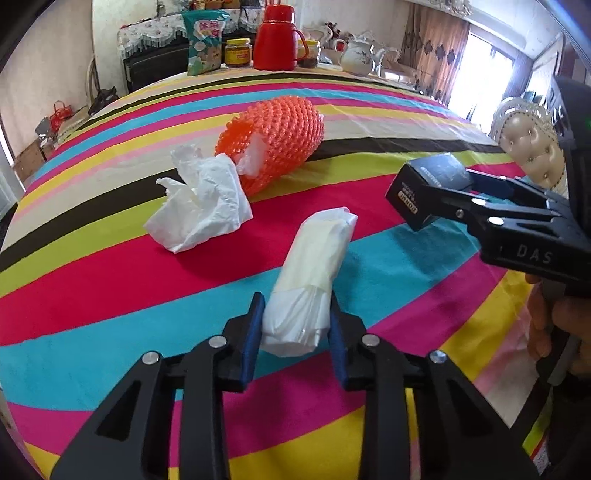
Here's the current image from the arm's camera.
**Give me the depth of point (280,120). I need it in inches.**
I'd say 6.3in.

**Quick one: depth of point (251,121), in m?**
The camera is 0.144m from point (251,121).

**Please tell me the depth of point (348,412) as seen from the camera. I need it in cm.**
Point (348,412) sits about 9.9cm away.

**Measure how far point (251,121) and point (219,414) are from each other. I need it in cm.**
Just about 16.6cm.

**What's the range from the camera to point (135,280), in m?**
I'd estimate 0.134m.

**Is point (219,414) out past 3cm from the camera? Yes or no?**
yes

